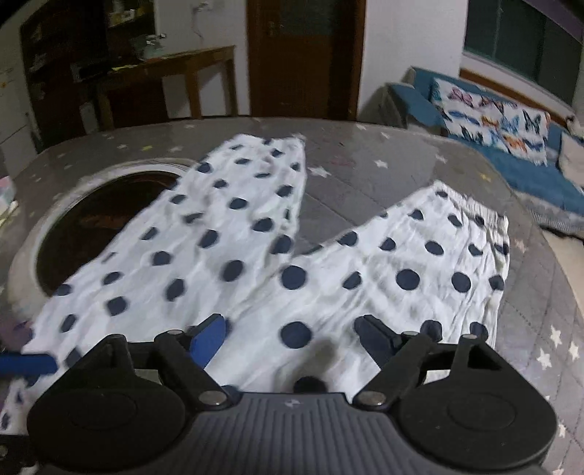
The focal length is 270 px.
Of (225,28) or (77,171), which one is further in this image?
(225,28)

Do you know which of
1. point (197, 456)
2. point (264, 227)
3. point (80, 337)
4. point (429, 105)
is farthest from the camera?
point (429, 105)

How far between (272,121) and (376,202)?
30.2cm

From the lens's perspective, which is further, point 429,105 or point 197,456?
point 429,105

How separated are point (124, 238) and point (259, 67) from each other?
6.809ft

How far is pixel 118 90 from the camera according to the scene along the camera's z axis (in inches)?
73.28

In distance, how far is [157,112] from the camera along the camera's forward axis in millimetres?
2036

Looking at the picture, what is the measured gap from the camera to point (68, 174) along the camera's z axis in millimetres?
381

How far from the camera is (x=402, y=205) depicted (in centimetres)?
27.8

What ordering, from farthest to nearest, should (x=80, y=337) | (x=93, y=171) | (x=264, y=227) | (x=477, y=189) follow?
(x=93, y=171) → (x=477, y=189) → (x=264, y=227) → (x=80, y=337)

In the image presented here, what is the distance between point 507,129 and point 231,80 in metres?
2.18

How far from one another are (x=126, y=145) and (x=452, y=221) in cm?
57.2

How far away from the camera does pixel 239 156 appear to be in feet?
1.17

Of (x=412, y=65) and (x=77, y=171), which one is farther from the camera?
(x=412, y=65)

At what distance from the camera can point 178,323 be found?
6.92 inches

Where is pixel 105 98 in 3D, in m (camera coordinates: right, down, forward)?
(-1.211, -1.018, 1.244)

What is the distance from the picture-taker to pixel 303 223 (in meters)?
0.27

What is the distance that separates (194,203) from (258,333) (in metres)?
0.18

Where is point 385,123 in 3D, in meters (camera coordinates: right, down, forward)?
(0.610, -0.842, 1.525)

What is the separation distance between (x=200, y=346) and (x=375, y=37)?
216.7cm

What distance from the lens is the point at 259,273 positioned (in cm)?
20.3

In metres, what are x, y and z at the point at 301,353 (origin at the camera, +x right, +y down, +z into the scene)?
(0.007, 0.066, 0.171)

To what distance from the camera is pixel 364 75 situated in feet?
5.42
